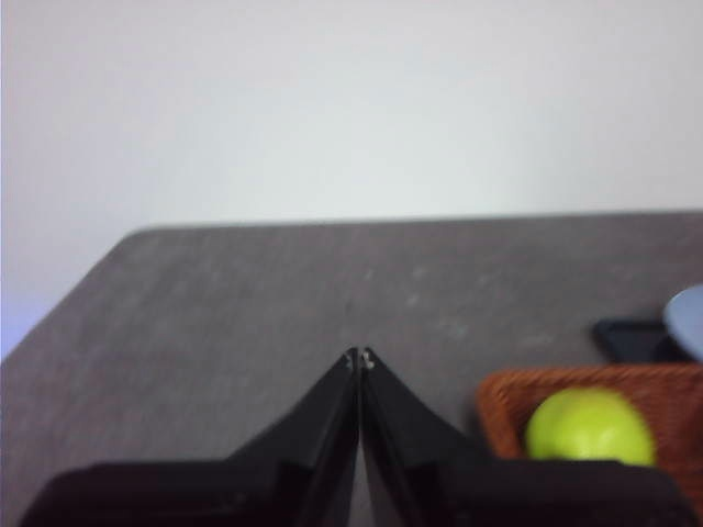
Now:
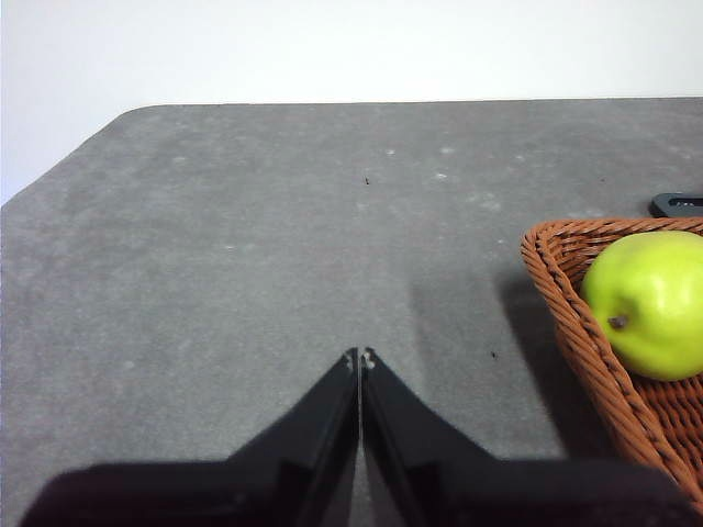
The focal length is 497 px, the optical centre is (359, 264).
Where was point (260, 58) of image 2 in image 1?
[252, 187]
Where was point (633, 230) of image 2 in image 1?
[567, 380]
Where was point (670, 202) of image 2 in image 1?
[609, 329]
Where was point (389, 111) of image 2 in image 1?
[367, 230]
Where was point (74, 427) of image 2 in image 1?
out of view
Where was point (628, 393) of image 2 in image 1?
out of view
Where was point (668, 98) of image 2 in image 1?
[612, 214]
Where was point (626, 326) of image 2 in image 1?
hidden
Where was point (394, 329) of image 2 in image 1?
hidden
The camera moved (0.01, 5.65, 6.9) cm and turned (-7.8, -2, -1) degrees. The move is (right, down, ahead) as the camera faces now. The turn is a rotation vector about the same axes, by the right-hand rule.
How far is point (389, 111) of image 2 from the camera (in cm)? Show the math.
Same point in image 1: (367, 230)
Lens distortion: small
With the camera's turn undone = (367, 230) rotated by (7.8, 2, 1) degrees = (386, 161)
Disparity in y = 161 - 111 = 50 px
Pixels from centre = 161 - 264 = -103 px
Depth = (focal length · move down - pixels from centre · move ahead) / disparity = (497 · 5.65 - (-103) · 6.9) / 50 = (2808.05 - (-710.7)) / 50 = 3518.75 / 50 = 70.4 cm
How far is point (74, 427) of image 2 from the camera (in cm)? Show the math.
Same point in image 1: out of view, so can't triangulate
Depth by eye ≈ 25.9 cm
